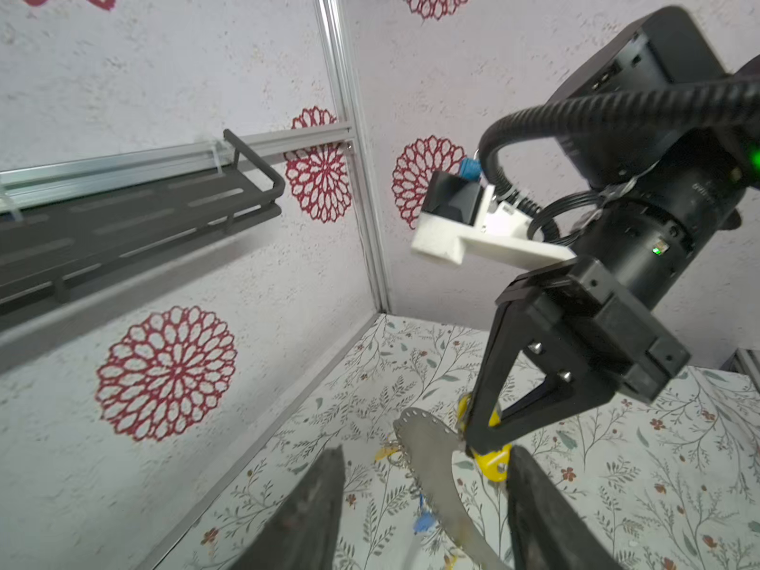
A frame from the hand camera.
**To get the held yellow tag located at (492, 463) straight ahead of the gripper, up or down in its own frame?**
down

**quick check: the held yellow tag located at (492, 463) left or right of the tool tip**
right

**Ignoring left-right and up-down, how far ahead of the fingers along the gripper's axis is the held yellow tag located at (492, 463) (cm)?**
about 5.9 cm

